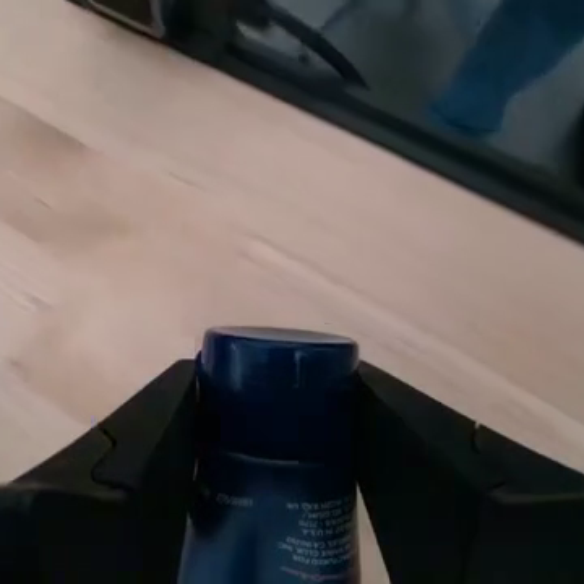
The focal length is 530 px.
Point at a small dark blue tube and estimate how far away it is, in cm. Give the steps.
Position in the image: (273, 526)
Edge pixels: (198, 455), (352, 455)
Size in the image = 352 − 198 = 154 px
Real size ≈ 2.7 cm
Distance = focal length × real size / size in the image = 530 × 2.7 / 154 = 9.3 cm
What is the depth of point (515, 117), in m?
0.20
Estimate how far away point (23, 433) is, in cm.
19.2
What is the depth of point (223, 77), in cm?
22.3
